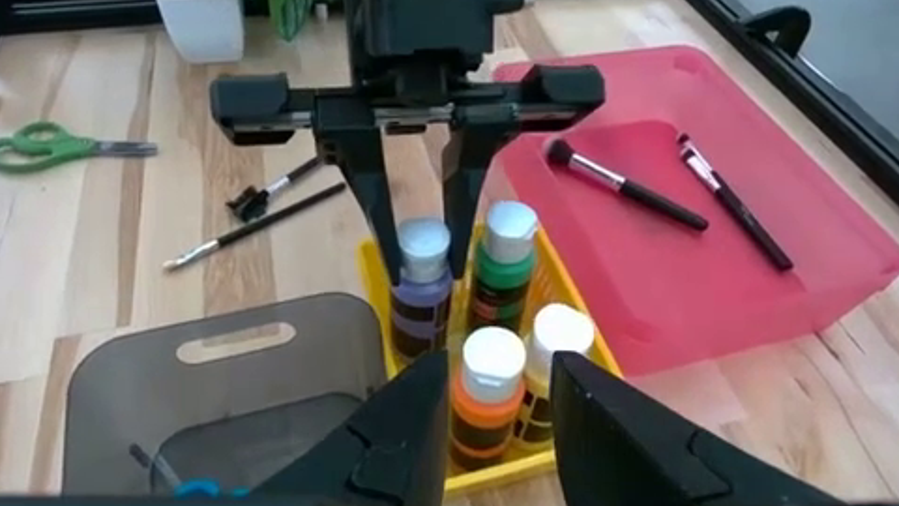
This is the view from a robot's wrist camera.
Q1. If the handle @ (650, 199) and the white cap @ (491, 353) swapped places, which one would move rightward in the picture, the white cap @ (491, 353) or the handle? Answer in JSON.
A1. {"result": "the white cap"}

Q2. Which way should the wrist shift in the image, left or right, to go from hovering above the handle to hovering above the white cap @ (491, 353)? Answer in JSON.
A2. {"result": "left"}

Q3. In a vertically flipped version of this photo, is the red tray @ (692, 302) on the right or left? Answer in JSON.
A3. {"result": "right"}

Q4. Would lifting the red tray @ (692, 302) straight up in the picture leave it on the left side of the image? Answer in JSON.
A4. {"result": "no"}

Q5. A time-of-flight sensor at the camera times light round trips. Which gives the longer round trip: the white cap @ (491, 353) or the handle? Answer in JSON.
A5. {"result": "the handle"}

